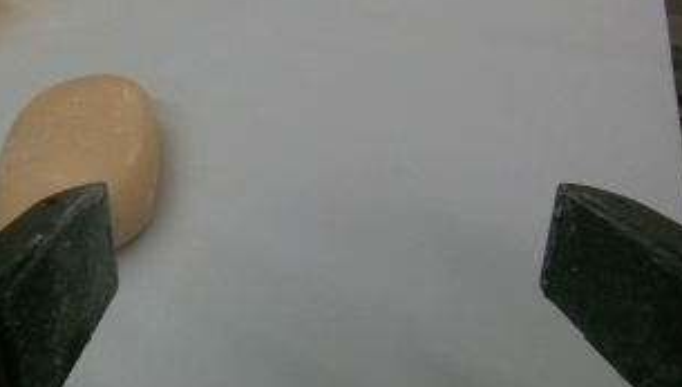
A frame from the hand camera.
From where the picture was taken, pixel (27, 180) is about 14 centimeters away.
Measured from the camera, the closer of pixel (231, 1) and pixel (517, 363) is pixel (517, 363).
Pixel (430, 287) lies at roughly 14 centimeters from the camera.
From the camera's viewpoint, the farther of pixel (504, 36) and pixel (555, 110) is pixel (504, 36).
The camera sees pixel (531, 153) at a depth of 17 centimeters.
